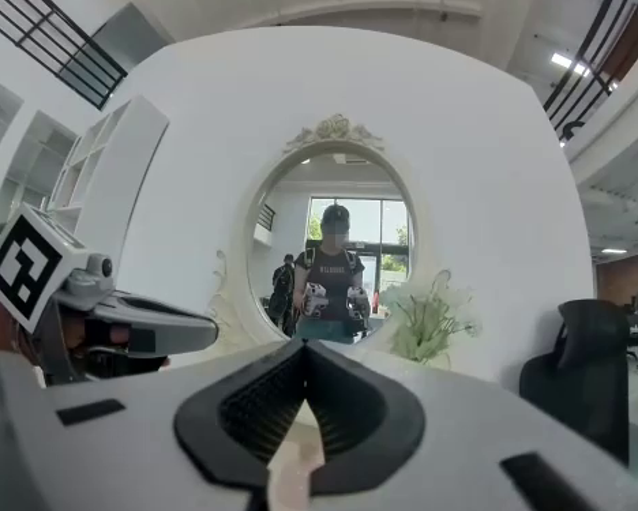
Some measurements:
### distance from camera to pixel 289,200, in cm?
Approx. 59.0 centimetres.

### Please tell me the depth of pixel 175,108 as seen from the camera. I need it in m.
Approx. 0.872 metres.

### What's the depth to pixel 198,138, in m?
Approx. 0.730 metres.

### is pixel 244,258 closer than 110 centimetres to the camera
Yep.

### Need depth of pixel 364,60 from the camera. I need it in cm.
Approx. 62.4 centimetres.

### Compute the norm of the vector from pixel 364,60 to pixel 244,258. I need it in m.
Approx. 0.896 metres.

